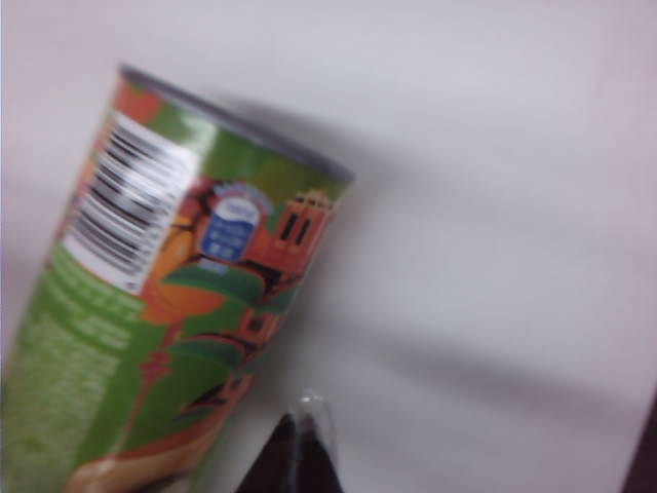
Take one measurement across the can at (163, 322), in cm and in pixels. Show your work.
Physical span ≈ 5.9 cm
Opposite edges: (44, 267), (257, 366)
Apparent span = √((257 − 44)² + (366 − 267)²) = 235 px
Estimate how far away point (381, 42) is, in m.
0.16
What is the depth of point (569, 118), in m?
0.15
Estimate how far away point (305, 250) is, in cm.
12.3
